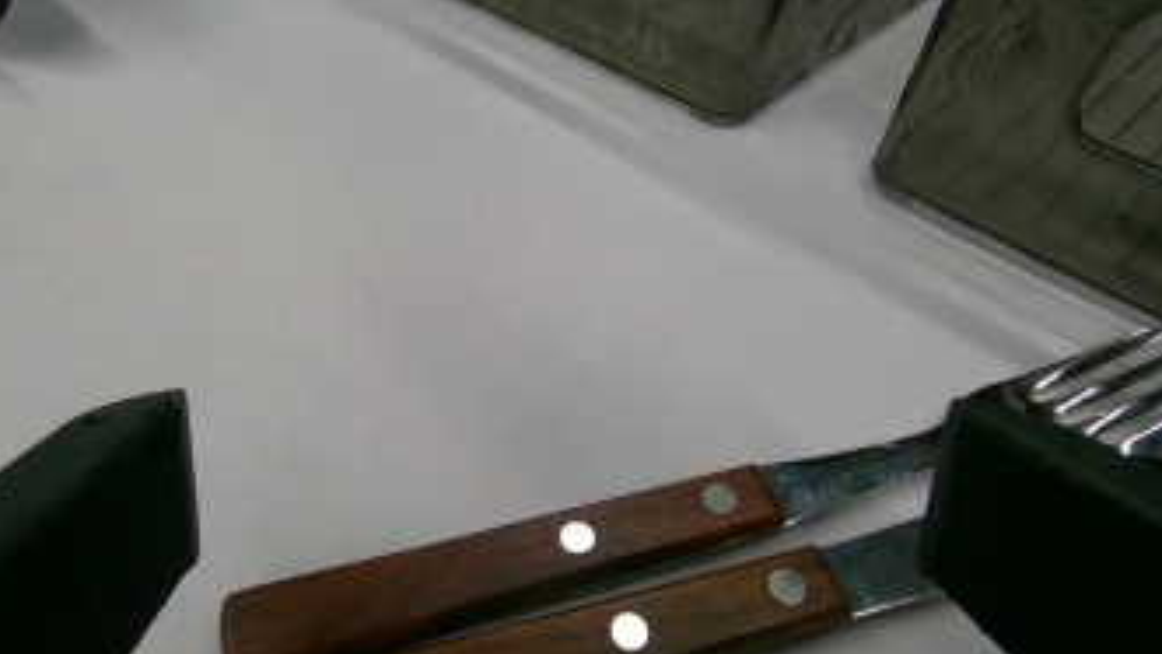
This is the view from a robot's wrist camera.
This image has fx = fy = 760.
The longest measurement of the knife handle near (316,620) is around 9.4 cm.
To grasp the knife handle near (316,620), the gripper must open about 1.3 cm.
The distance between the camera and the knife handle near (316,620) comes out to 12.1 cm.
